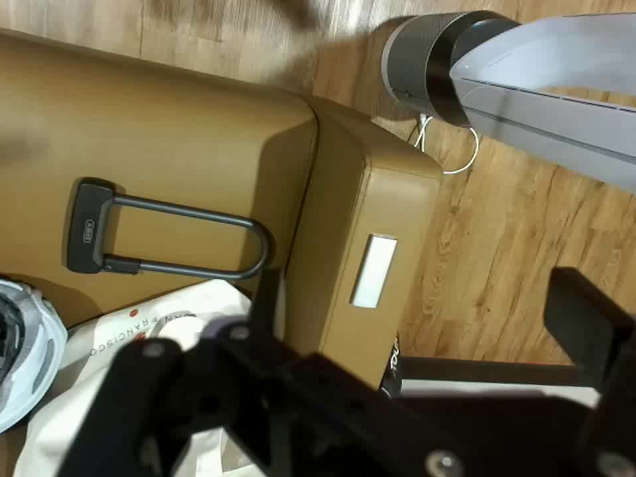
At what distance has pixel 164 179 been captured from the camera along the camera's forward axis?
0.71 meters

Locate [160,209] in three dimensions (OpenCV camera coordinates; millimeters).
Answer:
(-231, -42, 718)

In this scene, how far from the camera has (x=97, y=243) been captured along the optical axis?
27.26 inches

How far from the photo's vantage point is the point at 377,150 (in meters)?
0.56

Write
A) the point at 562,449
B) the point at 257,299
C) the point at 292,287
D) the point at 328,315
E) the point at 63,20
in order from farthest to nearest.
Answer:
the point at 63,20, the point at 292,287, the point at 328,315, the point at 257,299, the point at 562,449

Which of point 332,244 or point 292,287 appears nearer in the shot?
point 332,244

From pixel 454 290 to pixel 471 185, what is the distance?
0.34 meters

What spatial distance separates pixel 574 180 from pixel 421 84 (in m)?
0.72

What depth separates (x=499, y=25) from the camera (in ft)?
2.79

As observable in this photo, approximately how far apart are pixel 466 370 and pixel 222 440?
1.19 meters

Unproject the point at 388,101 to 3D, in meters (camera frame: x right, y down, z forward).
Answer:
(0.177, -0.345, 1.218)

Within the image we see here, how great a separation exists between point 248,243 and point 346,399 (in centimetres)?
70.7

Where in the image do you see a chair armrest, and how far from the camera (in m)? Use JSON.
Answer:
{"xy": [400, 205], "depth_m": 0.557}

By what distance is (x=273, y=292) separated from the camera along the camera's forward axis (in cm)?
14.0

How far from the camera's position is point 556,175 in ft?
4.60

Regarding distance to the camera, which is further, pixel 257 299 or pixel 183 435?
pixel 257 299

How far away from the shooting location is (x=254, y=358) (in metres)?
0.11

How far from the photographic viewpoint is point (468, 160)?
4.358 feet
